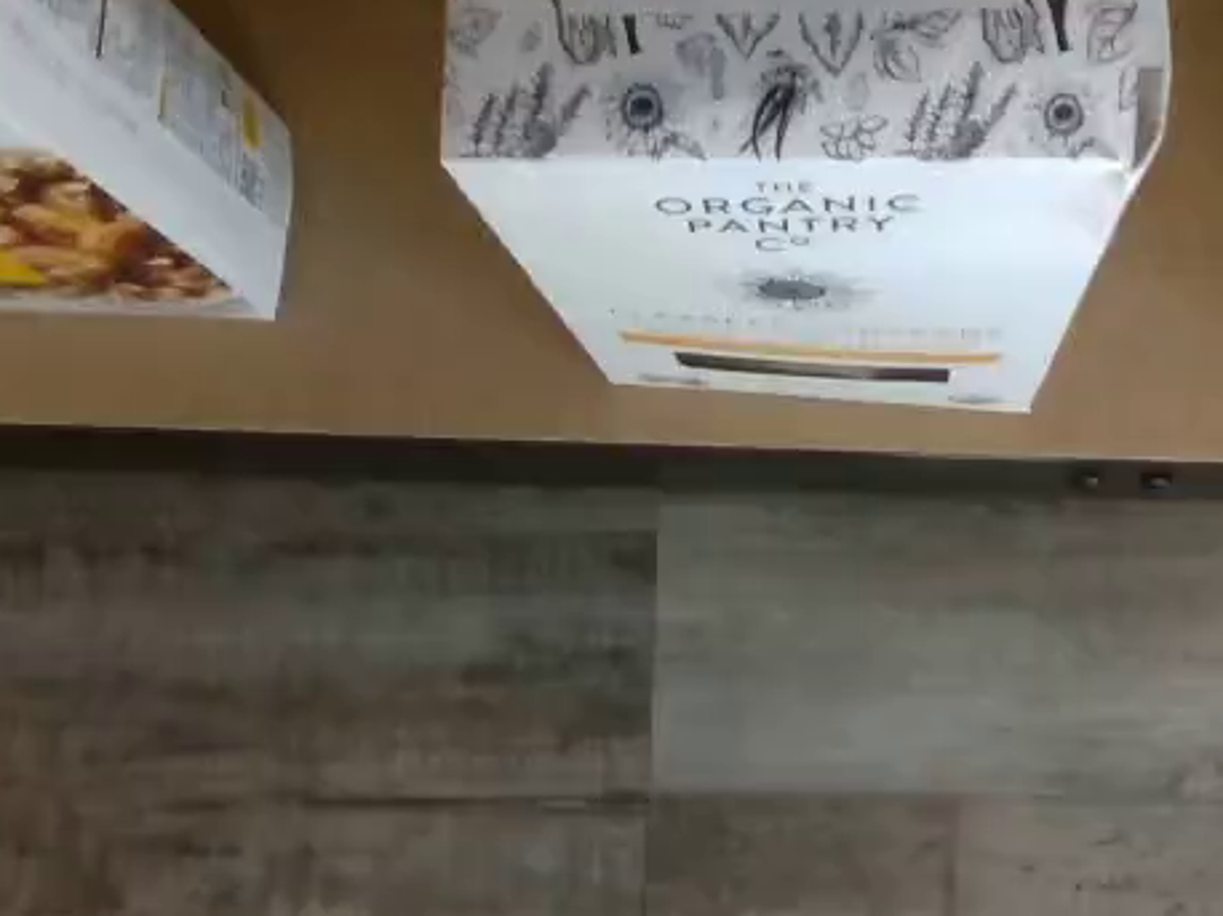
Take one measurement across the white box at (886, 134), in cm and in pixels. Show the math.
True size ≈ 12.1 cm
Edges: (444, 134), (1157, 134)
Size in the image = 1157 - 444 = 713 px
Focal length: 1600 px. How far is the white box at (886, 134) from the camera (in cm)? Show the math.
Distance from the camera = focal length × true size / size in the image = 1600 × 12.1 / 713 = 27.2 cm
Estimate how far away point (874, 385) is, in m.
0.43
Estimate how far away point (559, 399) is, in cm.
45.9
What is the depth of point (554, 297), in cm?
36.3
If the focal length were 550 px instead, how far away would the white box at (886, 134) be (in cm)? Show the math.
Distance from the camera = focal length × true size / size in the image = 550 × 12.1 / 713 = 9.3 cm
